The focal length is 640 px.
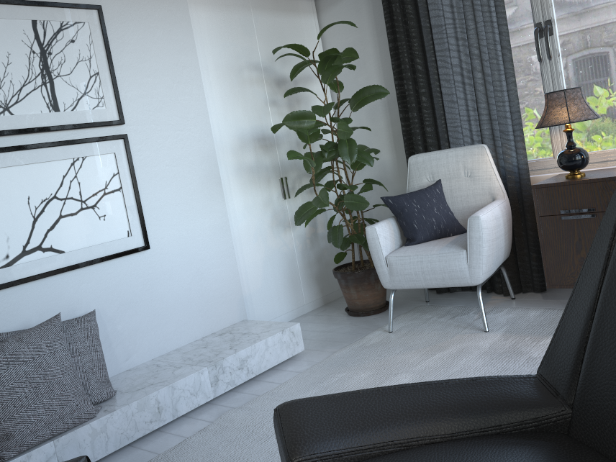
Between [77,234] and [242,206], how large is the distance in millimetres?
1057

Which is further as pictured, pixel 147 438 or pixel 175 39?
pixel 175 39

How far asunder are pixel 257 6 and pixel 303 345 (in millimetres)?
1951

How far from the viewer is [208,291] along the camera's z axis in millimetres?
3124

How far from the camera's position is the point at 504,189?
10.7ft

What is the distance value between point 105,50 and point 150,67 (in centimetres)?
24

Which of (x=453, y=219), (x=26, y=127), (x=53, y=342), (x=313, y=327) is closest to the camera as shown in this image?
(x=53, y=342)

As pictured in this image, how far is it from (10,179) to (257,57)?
1.68 metres

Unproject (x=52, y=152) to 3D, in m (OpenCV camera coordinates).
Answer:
(-1.03, -0.32, 2.54)

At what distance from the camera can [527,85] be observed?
3323 millimetres

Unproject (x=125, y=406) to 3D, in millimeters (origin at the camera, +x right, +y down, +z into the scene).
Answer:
(-658, 631, 2315)

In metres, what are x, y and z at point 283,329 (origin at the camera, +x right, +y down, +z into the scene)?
(-0.11, 0.46, 2.96)

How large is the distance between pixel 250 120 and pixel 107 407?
1793 millimetres

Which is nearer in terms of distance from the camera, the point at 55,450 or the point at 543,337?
the point at 55,450

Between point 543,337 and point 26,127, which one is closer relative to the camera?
point 26,127

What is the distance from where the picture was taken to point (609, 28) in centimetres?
302

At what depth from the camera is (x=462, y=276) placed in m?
2.90

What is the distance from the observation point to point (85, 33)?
8.76 ft

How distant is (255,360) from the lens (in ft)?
9.20

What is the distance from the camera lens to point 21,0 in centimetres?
246

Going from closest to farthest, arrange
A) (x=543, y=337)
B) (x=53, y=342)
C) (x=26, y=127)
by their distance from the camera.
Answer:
(x=53, y=342), (x=26, y=127), (x=543, y=337)

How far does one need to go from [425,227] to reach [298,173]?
99 centimetres

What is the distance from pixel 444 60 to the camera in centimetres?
344
